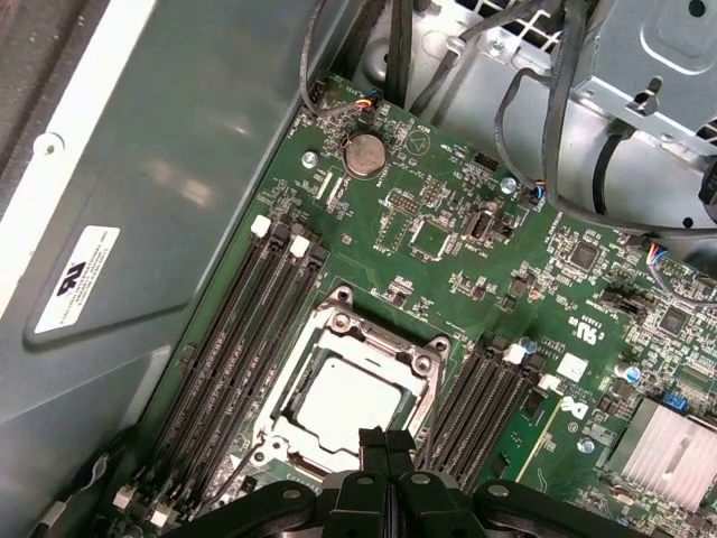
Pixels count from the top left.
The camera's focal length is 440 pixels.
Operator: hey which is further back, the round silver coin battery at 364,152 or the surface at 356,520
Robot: the round silver coin battery at 364,152
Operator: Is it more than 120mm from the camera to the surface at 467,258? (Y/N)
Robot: Y
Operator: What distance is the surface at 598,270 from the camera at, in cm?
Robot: around 22.6cm
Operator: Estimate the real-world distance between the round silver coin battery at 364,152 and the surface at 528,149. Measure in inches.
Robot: around 3.5in
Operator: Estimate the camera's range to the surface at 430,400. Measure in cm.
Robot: around 22.7cm
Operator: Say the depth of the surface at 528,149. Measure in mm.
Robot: around 235mm
